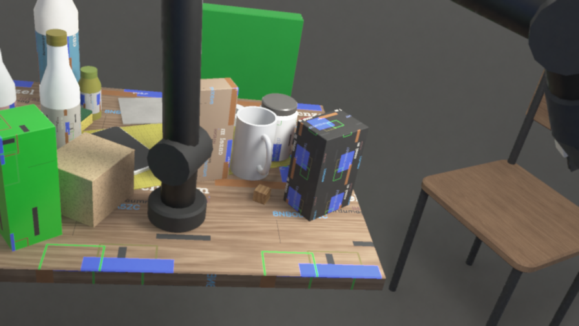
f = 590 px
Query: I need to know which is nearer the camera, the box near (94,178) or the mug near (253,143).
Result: box
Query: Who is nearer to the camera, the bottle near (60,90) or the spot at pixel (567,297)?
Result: bottle near (60,90)
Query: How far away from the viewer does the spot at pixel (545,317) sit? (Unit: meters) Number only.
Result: 2.063
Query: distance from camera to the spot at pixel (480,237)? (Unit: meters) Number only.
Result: 1.651
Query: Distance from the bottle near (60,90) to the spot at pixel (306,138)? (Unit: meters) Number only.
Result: 0.390
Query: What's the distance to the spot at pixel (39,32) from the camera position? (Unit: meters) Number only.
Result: 1.081
